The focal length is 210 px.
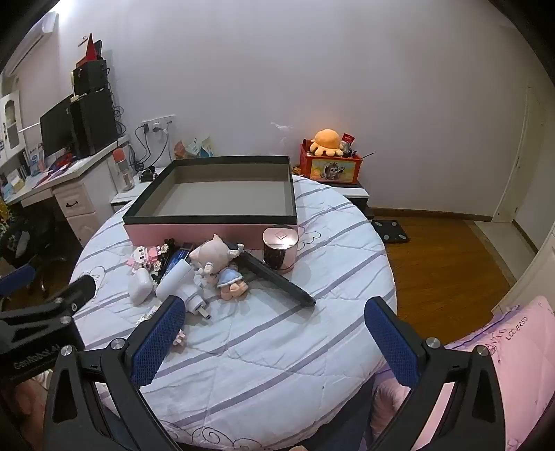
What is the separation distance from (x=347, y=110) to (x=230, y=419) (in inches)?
56.04

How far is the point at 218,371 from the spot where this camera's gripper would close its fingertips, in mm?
128

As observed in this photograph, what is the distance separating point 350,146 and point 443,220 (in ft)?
4.383

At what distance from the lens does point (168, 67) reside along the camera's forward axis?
33.14 inches

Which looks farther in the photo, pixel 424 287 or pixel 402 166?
pixel 402 166

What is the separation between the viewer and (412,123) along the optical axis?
1103 mm

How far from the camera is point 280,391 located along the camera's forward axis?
6.66 inches

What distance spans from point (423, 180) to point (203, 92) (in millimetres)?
1734

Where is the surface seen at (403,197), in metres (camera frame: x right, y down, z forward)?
(1.077, -0.335, 1.514)

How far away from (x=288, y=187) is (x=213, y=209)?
163 mm

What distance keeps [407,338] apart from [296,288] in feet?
0.539

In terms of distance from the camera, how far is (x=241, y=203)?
1.345 ft

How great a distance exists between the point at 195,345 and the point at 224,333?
0.036 metres

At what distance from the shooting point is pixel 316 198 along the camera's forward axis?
1.406ft

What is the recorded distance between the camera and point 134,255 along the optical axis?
0.892 ft

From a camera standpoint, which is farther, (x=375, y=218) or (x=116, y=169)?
(x=375, y=218)

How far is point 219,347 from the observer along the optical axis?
20.5cm

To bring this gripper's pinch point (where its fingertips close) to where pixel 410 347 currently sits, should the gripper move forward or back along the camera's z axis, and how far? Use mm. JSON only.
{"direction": "back", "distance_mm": 68}

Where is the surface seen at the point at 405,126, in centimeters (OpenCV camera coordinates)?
(91.1, -77.0, 112.2)

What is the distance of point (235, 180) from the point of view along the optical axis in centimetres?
48.3

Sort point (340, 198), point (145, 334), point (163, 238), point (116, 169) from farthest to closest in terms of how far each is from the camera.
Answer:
point (116, 169) → point (340, 198) → point (163, 238) → point (145, 334)

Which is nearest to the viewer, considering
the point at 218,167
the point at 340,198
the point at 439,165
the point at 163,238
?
the point at 163,238

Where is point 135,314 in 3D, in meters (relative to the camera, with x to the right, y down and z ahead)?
(-0.180, 0.100, 0.225)

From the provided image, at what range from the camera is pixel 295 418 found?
0.149 meters

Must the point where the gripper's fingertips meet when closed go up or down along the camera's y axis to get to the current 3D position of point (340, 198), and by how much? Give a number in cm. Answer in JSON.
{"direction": "up", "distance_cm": 11.8}

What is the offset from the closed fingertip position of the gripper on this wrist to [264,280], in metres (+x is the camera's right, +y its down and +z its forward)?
(-0.013, 0.019, 0.149)
